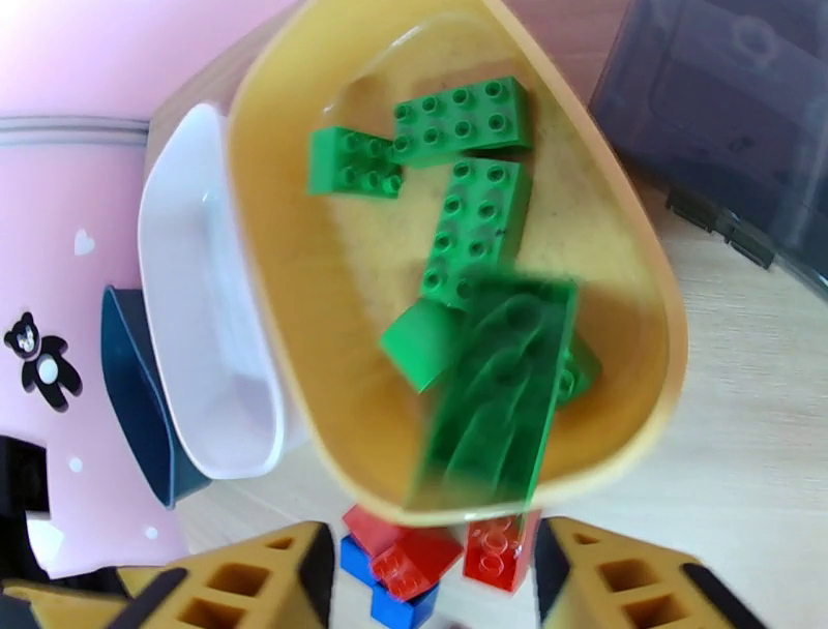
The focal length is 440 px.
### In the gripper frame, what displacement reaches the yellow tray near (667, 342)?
right 2.6 inches, up 1.2 inches, forward 1.5 inches

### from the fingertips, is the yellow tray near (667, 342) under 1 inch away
no

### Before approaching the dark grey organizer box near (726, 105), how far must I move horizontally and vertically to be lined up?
right 3.4 inches, up 4.0 inches

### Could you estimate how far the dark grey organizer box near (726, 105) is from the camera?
around 3.6 inches

